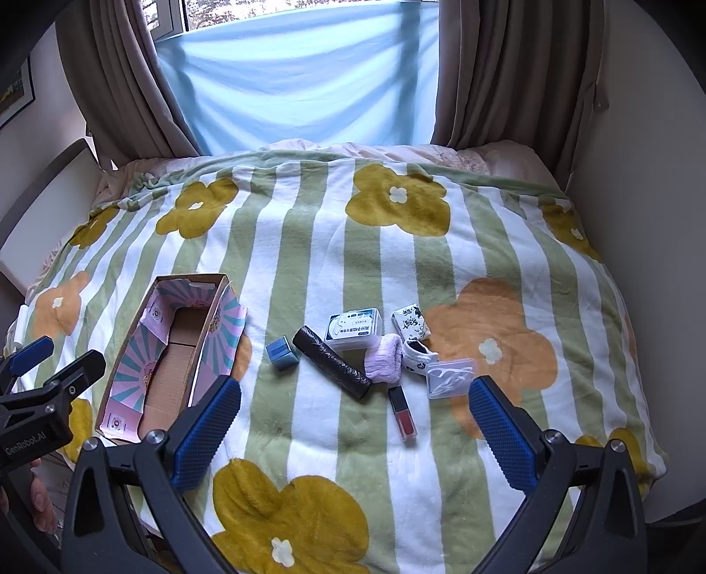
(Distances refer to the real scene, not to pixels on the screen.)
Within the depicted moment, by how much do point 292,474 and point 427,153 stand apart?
0.806 m

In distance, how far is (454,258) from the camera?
18.69 inches

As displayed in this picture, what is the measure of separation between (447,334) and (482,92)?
26.21 inches

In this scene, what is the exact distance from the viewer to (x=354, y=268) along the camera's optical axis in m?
0.503

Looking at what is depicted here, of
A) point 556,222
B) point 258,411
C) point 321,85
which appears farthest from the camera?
point 321,85

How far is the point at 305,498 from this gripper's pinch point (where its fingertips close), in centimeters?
25.8

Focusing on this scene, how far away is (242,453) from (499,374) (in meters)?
0.396

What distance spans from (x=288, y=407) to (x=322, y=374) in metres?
0.072

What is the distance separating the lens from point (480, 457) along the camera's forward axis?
0.300 metres

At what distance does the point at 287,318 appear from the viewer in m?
0.467

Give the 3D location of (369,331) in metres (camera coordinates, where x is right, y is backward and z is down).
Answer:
(0.024, -0.385, 0.043)

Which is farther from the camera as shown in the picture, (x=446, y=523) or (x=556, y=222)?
(x=556, y=222)

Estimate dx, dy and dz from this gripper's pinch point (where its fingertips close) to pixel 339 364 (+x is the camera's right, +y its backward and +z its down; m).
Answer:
(-0.020, -0.247, 0.052)

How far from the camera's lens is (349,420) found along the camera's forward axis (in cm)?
35.9

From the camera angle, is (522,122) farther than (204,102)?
No

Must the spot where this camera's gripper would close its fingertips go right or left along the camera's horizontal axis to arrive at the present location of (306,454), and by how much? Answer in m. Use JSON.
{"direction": "left", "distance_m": 0.064}

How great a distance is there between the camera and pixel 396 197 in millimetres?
568

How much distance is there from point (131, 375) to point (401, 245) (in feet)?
1.792

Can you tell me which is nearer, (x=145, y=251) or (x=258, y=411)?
(x=258, y=411)

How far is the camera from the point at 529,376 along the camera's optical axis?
0.352 metres

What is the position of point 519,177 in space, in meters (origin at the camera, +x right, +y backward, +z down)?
(0.449, -0.578, -0.334)

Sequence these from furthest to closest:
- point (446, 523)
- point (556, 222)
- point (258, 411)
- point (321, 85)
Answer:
point (321, 85) → point (556, 222) → point (258, 411) → point (446, 523)

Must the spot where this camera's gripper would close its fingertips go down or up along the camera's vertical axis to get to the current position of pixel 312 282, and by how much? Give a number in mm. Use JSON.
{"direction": "up", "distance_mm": 71}

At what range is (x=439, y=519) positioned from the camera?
0.250 meters

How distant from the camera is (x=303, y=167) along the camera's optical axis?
65.7cm

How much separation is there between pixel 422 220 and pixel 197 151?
1059 millimetres

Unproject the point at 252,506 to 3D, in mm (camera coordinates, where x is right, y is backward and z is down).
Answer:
(-131, -261, 267)
